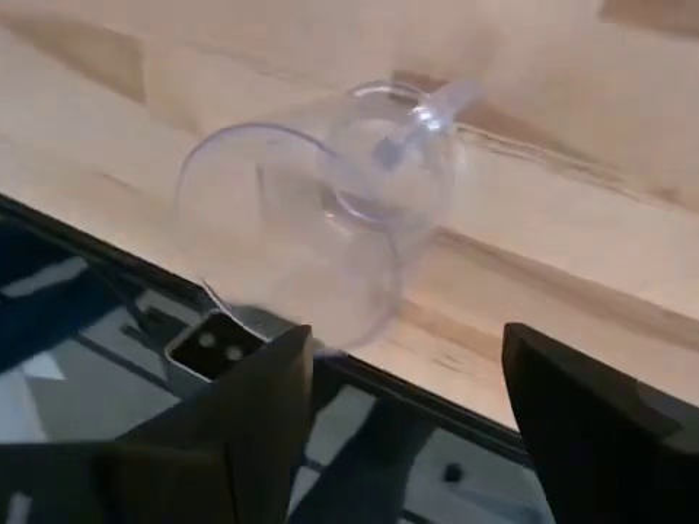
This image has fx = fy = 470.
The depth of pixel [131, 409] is 224 cm.
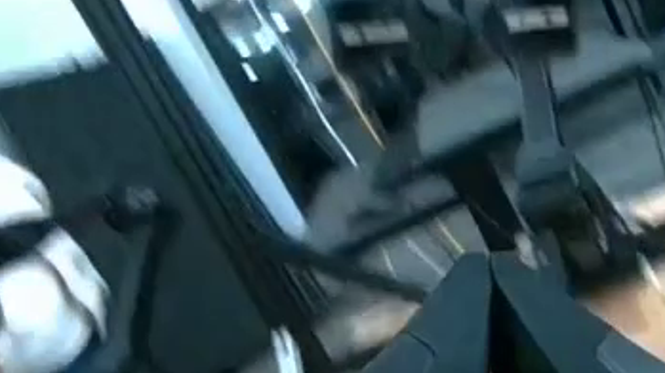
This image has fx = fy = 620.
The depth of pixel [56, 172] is 297 cm.
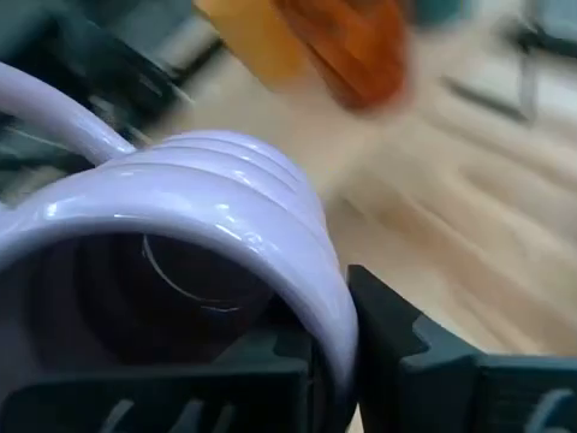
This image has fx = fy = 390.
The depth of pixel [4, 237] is 7 cm.
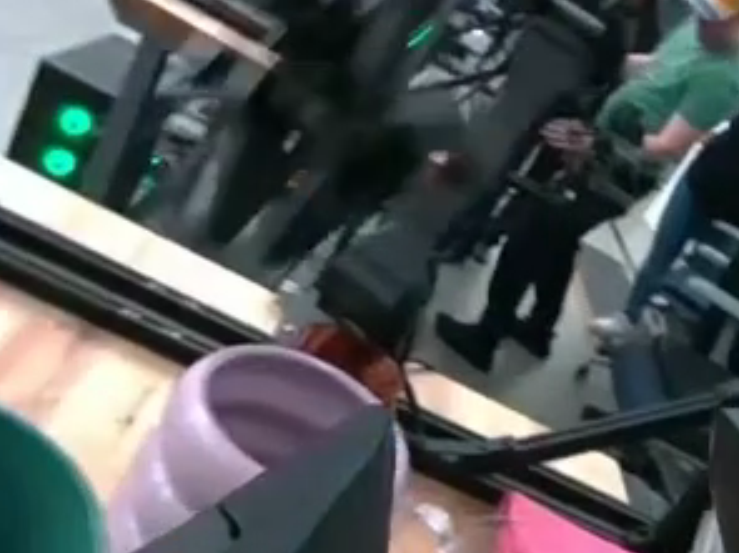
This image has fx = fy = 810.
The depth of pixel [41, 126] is 211 cm.
